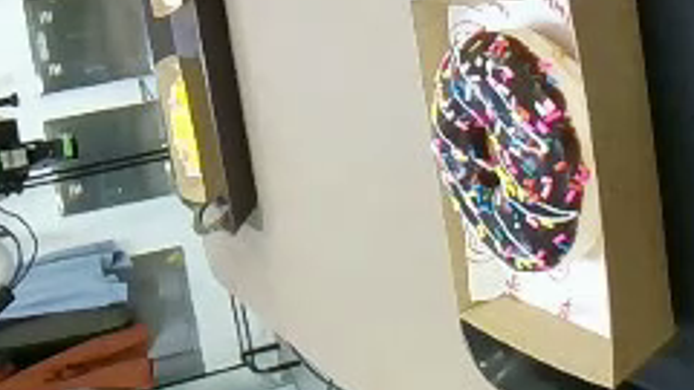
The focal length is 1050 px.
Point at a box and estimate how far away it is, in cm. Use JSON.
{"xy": [605, 33], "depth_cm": 33.3}
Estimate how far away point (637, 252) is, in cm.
34.4
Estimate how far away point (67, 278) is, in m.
4.349
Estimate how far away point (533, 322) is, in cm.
39.7
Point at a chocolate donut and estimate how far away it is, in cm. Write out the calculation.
Position in the image: (510, 157)
Edges: (470, 37), (547, 267)
Span in the image = √((547 − 470)² + (267 − 37)²) = 243 px
Real span ≈ 9.0 cm
Depth = focal length × real span / span in the image = 1050 × 9.0 / 243 = 38.9 cm
